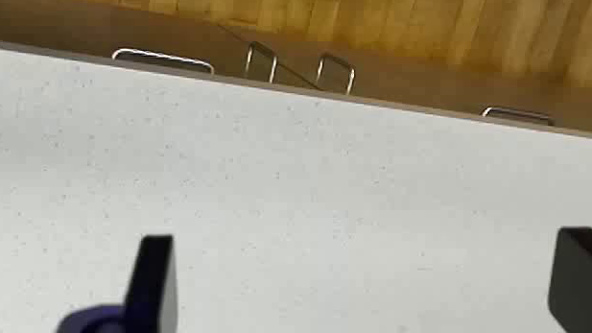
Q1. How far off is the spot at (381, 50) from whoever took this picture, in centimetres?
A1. 158.3 centimetres

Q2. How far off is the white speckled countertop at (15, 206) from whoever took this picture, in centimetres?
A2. 56.6 centimetres

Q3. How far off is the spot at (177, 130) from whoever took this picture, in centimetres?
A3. 59.2 centimetres

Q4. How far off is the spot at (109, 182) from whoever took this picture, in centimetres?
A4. 58.7 centimetres

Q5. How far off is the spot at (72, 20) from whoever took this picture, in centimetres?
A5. 119.9 centimetres

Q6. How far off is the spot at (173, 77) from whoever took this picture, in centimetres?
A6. 57.6 centimetres

